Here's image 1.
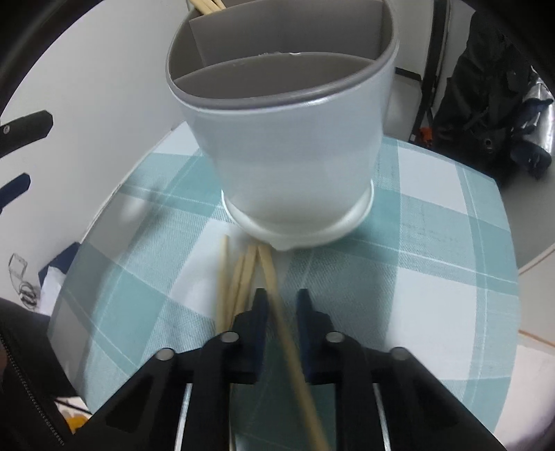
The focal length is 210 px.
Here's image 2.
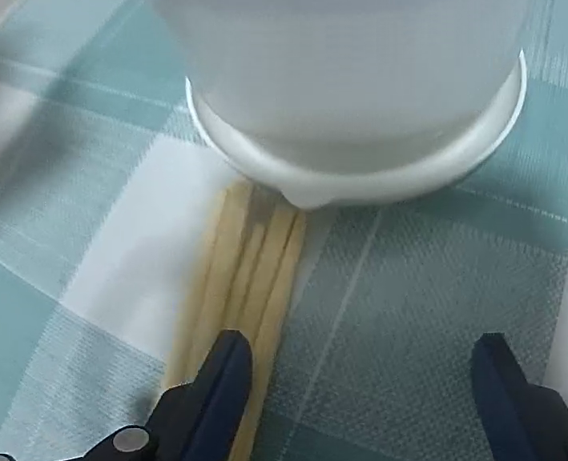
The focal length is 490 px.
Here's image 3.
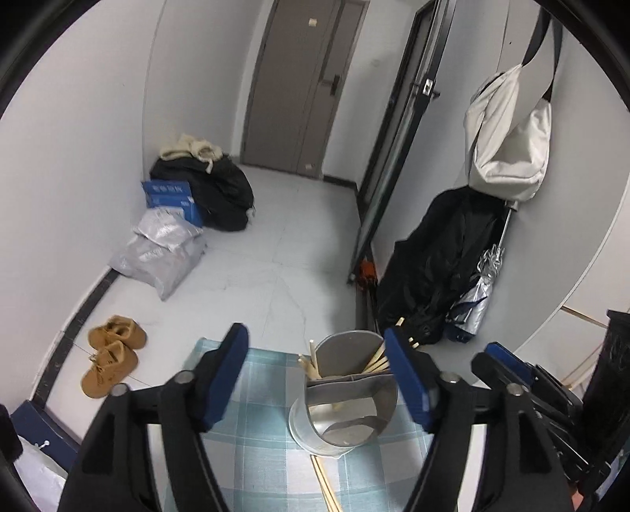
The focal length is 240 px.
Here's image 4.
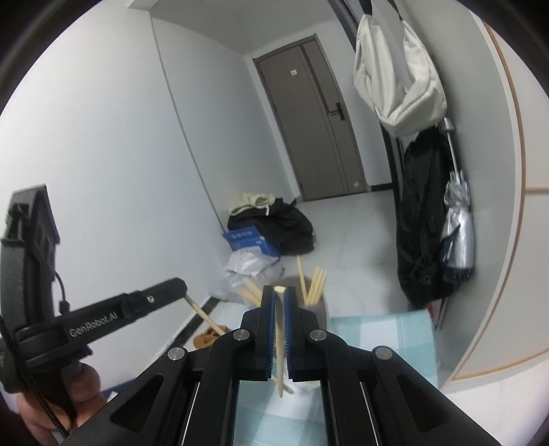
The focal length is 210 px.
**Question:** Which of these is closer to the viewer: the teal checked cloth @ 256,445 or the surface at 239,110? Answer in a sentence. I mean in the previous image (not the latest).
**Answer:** The teal checked cloth @ 256,445 is closest.

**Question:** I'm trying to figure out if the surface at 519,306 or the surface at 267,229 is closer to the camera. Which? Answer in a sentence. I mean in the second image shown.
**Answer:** That's the surface at 519,306.

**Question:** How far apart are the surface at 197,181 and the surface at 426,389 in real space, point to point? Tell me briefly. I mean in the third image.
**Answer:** Best guess: 119.4 centimeters.

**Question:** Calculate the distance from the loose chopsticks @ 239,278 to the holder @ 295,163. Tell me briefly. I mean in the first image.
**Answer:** About 8.5 centimeters.

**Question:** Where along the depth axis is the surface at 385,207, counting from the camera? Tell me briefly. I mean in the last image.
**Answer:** About 183.7 centimeters from the camera.

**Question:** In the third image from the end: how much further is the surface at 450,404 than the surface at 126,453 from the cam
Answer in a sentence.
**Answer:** It's 3.9 centimeters deeper.

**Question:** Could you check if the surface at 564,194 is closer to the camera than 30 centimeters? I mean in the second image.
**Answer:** yes

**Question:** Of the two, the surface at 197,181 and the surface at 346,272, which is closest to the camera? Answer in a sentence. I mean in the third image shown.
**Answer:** The surface at 197,181 is in front.

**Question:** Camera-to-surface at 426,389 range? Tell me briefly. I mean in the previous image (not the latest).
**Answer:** About 7.3 centimeters.

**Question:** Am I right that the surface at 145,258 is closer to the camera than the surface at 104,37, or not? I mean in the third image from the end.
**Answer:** yes

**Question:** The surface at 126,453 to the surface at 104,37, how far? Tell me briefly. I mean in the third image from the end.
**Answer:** Straight line: 18.9 centimeters.

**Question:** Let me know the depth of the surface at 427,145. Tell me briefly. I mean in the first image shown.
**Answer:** Close to 72.2 centimeters.

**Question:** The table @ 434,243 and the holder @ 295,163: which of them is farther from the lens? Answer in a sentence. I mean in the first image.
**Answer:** The table is further.

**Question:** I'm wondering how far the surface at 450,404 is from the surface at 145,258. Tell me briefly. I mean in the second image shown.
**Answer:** Around 10.1 centimeters, point to point.

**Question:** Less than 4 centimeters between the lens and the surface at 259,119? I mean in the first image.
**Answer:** no

